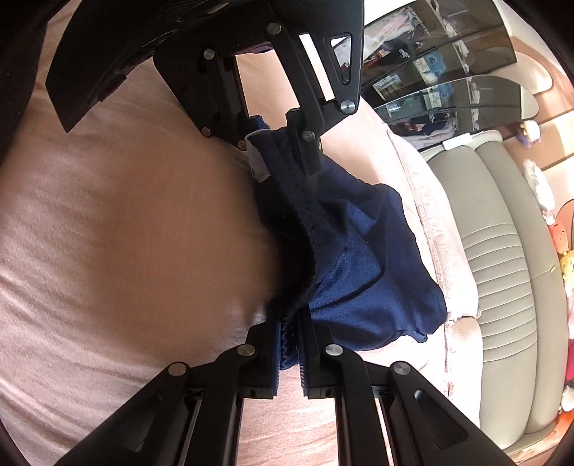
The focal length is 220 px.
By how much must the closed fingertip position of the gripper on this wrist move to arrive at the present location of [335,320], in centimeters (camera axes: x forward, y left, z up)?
(0.4, -2.9, -0.8)

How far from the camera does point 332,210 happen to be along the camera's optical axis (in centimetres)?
14.2

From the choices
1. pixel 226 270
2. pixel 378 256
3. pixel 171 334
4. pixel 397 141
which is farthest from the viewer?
pixel 397 141

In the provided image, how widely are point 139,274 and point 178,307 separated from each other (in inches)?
0.83

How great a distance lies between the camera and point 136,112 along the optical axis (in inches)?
3.37

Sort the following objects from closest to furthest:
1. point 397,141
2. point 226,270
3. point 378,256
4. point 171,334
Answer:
point 171,334 → point 226,270 → point 378,256 → point 397,141

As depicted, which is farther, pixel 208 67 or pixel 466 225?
pixel 466 225

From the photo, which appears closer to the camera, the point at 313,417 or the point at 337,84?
the point at 337,84

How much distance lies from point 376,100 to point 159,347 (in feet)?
5.802

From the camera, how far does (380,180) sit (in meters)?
0.347

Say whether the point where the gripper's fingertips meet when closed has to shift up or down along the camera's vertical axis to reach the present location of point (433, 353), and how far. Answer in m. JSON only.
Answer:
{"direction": "down", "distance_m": 0.153}

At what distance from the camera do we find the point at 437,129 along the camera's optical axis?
1.284m

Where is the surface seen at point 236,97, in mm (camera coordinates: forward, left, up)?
(102, 28, 87)

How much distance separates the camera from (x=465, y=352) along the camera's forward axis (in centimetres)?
36.9

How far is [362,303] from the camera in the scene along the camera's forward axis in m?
0.141

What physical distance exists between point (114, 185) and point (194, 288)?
60mm

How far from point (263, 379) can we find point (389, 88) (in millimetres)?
1744

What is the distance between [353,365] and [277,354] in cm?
2.9

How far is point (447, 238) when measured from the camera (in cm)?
50.6

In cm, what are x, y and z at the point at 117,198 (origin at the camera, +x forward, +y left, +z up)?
(7.3, 7.2, 2.2)

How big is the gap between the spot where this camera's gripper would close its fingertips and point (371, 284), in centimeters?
5.9

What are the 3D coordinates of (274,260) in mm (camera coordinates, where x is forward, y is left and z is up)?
(124, 7, -6)

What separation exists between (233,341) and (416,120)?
1.887 metres

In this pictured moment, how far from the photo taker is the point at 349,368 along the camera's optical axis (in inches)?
2.52

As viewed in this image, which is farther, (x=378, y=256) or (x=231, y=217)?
(x=378, y=256)

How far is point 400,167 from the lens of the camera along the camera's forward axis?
580 millimetres

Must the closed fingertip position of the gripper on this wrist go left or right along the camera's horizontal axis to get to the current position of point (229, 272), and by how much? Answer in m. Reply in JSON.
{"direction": "left", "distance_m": 0.028}
